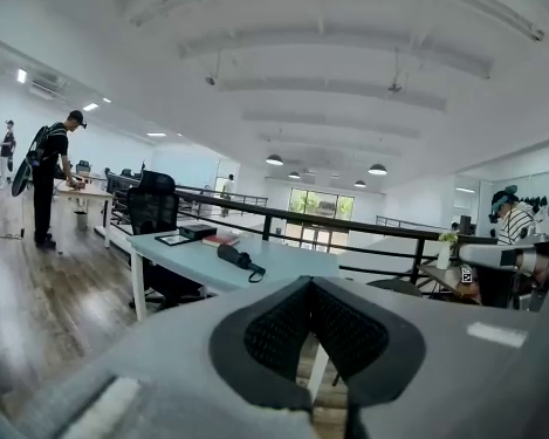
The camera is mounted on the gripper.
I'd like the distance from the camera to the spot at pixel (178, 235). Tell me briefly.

Estimated at 3.9 ft.

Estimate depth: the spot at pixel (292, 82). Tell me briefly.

It's roughly 10.6 ft from the lens.

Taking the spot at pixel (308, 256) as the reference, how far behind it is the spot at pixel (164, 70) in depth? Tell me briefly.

Roughly 3.9 ft.

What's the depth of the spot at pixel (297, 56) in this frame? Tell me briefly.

The spot at pixel (297, 56) sits about 7.9 ft away.

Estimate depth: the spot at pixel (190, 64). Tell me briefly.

Around 9.1 ft.

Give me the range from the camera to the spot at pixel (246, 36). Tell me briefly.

I'd say 6.7 ft.

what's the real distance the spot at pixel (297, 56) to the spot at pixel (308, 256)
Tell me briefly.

Around 11.3 ft, point to point.

